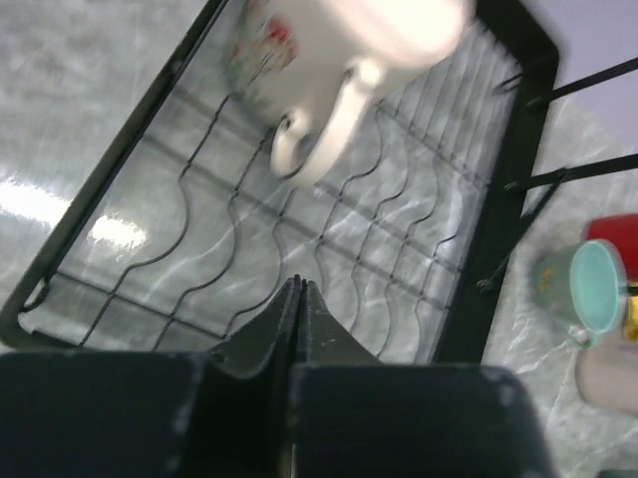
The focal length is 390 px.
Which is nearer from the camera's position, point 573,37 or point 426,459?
point 426,459

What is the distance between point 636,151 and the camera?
57.2 cm

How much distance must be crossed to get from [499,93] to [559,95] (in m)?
0.092

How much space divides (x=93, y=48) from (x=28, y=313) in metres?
0.166

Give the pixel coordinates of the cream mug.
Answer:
(329, 60)

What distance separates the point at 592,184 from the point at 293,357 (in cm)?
58.4

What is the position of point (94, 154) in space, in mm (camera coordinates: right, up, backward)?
(-139, 54, -241)

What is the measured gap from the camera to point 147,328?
24.6 centimetres

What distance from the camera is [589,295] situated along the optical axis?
1.400ft

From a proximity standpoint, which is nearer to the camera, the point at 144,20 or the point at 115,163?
the point at 115,163

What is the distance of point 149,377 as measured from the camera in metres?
0.033

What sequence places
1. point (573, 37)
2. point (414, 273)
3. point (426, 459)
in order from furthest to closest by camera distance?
point (573, 37) > point (414, 273) > point (426, 459)

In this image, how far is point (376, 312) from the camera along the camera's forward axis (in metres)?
0.332

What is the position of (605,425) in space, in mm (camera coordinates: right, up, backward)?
(369, -236, -495)

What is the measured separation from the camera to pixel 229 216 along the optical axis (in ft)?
0.908

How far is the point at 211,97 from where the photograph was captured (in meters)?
0.276

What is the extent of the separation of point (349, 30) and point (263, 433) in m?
0.175

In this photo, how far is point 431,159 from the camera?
0.375 m
